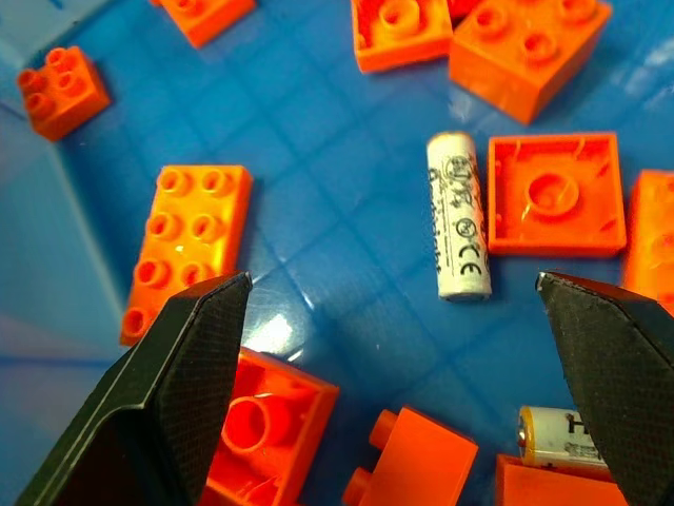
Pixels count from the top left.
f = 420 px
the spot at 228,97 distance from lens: 6.6 inches.
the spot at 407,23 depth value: 5.6 inches.
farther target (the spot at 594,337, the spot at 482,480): The spot at 482,480.
